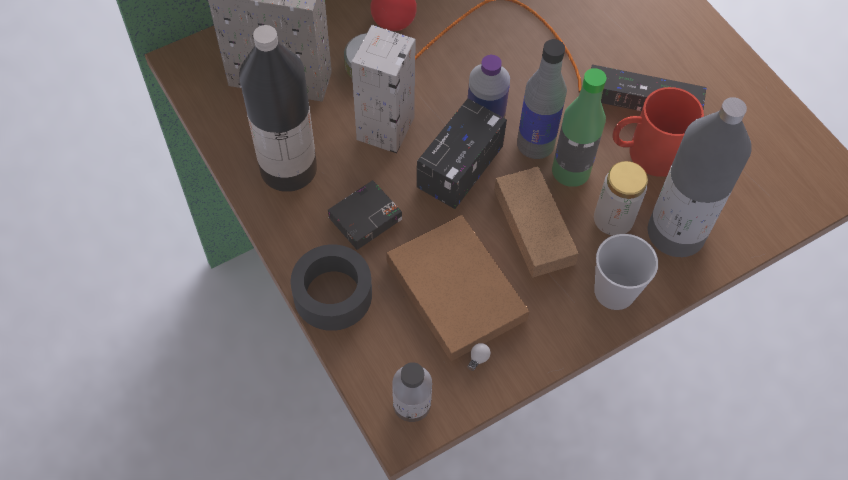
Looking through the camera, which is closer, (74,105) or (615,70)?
(615,70)

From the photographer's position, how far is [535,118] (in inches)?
60.13

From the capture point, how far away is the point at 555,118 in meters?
1.531

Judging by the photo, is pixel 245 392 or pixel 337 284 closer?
pixel 337 284

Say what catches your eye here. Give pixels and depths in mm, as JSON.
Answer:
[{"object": "cup", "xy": [623, 269], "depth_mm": 1502}, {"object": "box", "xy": [535, 222], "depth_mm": 1518}]

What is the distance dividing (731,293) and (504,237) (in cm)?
101.7

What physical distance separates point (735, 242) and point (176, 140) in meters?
1.028

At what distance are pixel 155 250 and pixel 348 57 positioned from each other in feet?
3.099

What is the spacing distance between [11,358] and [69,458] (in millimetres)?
276

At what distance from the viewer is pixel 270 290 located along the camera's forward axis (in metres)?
2.353

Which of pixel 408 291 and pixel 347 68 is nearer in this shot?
pixel 408 291

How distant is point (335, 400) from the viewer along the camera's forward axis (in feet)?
7.308

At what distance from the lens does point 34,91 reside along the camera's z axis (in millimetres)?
2615

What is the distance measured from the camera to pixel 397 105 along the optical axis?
4.966ft

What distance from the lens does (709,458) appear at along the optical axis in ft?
7.148

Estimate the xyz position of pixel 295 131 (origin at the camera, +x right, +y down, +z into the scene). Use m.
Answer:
(-0.180, -0.152, 1.455)

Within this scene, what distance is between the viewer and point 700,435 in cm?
220.3

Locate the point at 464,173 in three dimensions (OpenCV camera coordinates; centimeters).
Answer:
(5.9, -9.7, 151.3)
